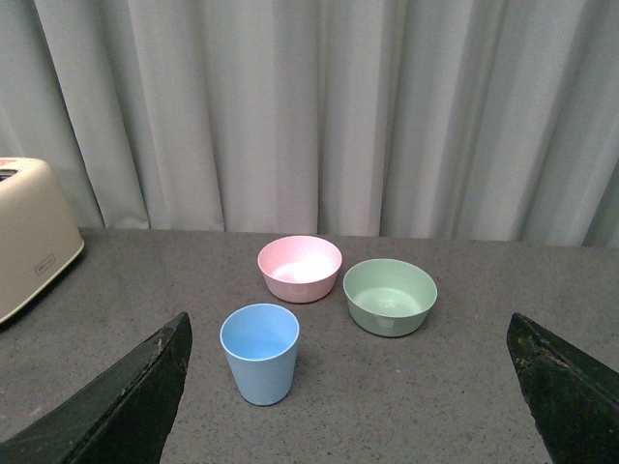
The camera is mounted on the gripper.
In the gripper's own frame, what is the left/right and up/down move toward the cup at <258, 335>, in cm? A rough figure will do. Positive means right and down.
(-6, 23)
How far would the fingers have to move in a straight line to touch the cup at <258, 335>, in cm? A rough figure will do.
34
